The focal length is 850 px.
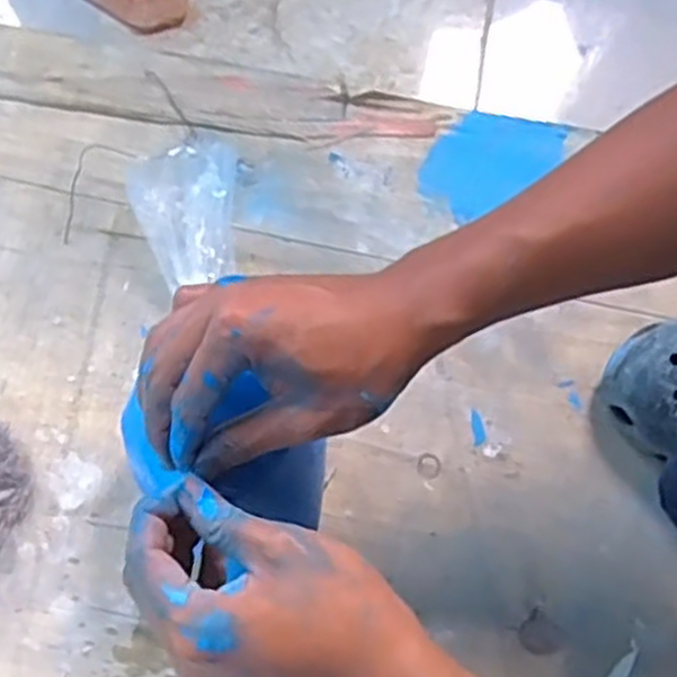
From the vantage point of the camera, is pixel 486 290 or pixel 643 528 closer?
pixel 486 290

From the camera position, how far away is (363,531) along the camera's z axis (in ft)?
1.79

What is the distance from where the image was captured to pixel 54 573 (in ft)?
1.71

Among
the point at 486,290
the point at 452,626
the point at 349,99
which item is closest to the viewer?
the point at 486,290

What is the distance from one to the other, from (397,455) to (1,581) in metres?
0.27

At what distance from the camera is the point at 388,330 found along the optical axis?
1.229 feet

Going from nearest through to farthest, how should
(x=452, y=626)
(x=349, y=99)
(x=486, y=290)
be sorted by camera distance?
1. (x=486, y=290)
2. (x=452, y=626)
3. (x=349, y=99)

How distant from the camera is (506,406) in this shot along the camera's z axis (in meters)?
0.57

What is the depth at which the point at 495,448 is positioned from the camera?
564 mm

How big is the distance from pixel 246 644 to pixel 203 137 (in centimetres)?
37.9

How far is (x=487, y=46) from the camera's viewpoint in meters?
0.72

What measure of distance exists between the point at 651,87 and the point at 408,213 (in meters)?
0.27

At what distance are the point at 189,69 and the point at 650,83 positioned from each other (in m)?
0.37

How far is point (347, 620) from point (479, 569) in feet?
0.75

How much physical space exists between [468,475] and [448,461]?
0.051 feet

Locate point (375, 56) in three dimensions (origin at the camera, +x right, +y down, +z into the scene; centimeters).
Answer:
(2.8, -22.6, 72.1)

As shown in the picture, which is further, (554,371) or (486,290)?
(554,371)

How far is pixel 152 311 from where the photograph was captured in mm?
573

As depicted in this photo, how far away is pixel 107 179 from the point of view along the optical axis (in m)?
0.59

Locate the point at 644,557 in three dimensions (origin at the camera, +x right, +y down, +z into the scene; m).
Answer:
(0.195, 0.140, 0.550)

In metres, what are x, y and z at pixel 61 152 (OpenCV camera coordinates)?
(-0.193, -0.129, 0.591)

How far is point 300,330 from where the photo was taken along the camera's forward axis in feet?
1.20

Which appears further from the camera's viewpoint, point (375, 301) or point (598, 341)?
point (598, 341)
